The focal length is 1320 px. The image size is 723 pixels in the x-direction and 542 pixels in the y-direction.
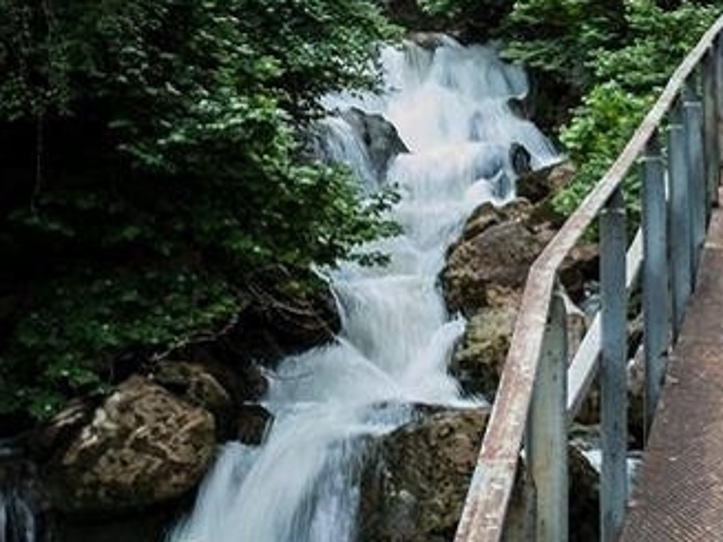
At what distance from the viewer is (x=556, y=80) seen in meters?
20.0

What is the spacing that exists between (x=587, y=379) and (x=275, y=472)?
690 centimetres

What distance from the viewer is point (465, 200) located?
17545mm

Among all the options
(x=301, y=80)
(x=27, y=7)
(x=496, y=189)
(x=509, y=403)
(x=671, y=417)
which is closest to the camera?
(x=509, y=403)

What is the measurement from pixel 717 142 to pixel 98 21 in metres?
5.03

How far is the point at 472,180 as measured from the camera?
18.0 meters

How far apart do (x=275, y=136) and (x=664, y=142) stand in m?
5.22

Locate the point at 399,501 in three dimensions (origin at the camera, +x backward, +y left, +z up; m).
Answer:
(-10.02, -0.29, -1.72)

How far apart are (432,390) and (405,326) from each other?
4.38 feet

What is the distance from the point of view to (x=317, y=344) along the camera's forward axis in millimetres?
13579

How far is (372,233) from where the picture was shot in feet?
42.9

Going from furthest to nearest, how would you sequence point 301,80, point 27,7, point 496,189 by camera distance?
1. point 496,189
2. point 301,80
3. point 27,7

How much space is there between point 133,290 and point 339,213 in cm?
217

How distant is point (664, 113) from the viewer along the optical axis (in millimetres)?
6769

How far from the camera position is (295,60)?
12809 millimetres

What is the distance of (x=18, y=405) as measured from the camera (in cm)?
1124

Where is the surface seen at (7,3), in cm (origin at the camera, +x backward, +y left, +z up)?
(-1012, 266, 203)

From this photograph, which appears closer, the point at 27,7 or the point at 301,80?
the point at 27,7

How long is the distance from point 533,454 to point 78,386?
329 inches

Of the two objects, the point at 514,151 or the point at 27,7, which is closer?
the point at 27,7

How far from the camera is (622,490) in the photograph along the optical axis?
16.0 ft

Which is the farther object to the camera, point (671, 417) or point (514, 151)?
point (514, 151)

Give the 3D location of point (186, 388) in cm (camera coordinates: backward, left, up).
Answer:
(-1150, 148, -99)
